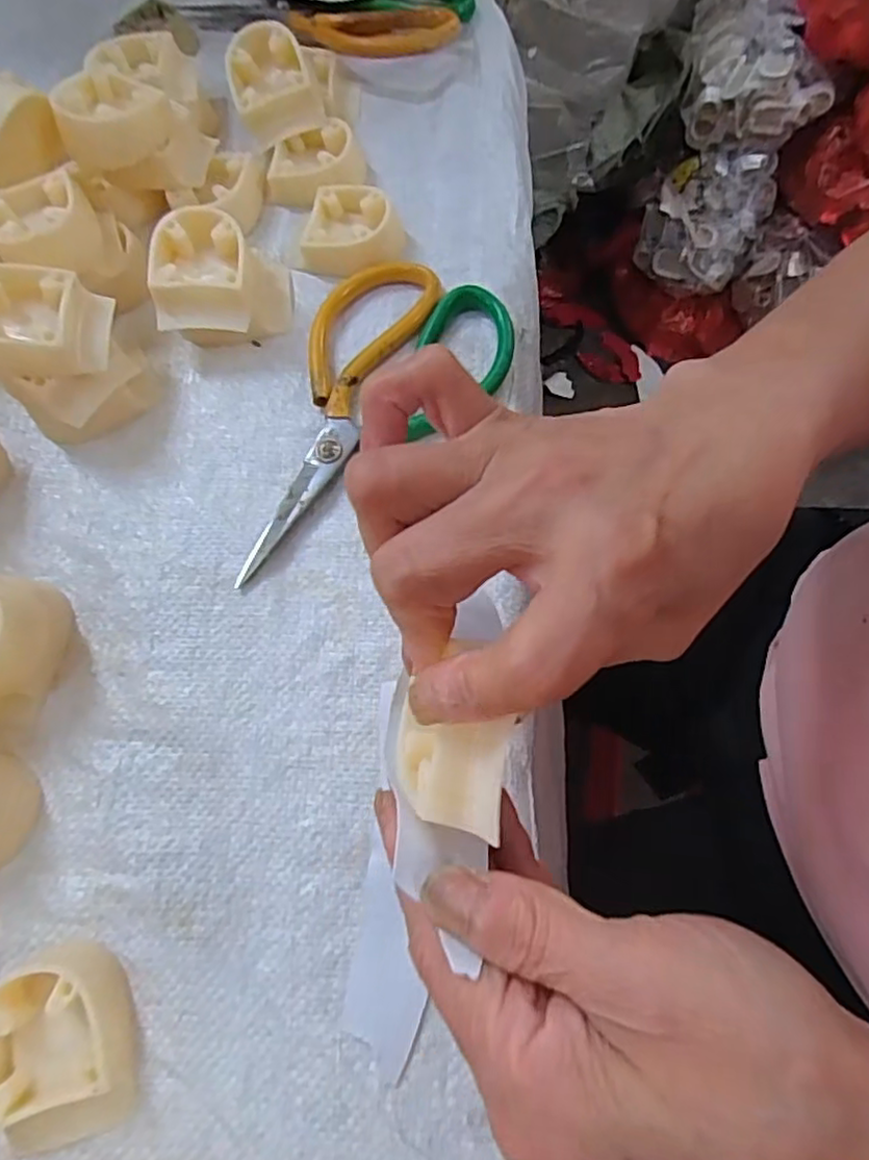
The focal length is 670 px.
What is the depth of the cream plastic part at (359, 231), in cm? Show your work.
Edge pixels: (299, 237), (407, 237)
Real size ≈ 5.9 cm
Size in pixels = 407 - 299 = 108 px
Distance = focal length × real size / size in pixels = 670 × 5.9 / 108 = 36.6 cm
